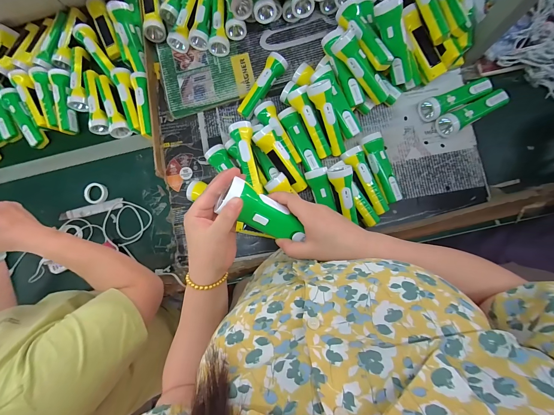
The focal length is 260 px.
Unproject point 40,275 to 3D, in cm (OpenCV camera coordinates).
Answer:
(-63.6, 18.4, 70.1)

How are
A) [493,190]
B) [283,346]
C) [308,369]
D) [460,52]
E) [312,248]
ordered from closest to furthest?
[308,369]
[283,346]
[312,248]
[460,52]
[493,190]

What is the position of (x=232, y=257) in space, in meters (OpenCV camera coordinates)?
(-0.061, 0.068, 0.353)

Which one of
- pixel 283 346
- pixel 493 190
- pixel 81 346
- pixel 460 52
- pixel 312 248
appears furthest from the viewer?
pixel 493 190

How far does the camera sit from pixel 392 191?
2.018ft

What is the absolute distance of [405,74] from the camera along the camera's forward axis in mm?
608

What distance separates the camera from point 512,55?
2.121 ft

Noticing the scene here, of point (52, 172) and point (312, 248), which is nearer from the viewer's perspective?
point (312, 248)

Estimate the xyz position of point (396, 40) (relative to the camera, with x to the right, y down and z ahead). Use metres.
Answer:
(0.260, -0.363, 0.563)

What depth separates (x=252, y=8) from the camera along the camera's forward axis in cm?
64.7

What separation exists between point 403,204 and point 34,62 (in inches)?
42.19

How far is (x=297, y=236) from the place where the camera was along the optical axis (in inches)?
14.07

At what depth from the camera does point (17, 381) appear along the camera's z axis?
0.326m

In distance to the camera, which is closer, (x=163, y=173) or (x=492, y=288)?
(x=492, y=288)

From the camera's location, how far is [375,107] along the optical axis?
679mm

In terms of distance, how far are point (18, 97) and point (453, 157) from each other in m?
1.179

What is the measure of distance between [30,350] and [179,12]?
2.616 ft

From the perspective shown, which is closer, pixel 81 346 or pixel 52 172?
pixel 81 346

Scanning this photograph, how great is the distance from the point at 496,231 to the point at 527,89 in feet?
1.589

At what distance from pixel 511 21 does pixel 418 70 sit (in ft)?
0.568

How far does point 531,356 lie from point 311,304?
164 mm

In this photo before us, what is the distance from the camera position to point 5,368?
1.115 ft

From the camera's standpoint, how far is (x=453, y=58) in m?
0.596
